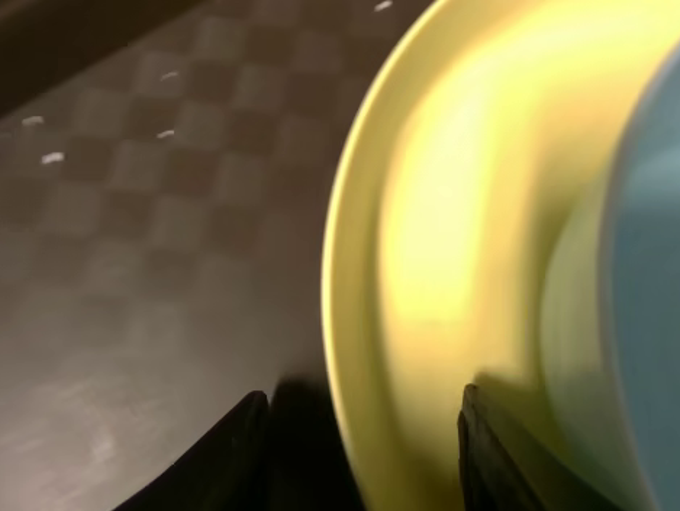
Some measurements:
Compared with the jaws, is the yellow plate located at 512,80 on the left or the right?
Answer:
I'm going with right.
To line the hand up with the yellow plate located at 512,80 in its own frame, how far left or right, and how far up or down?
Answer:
Go 3.6 cm to the right and 6.4 cm up.
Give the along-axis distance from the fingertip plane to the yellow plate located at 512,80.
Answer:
4.5 cm ahead.
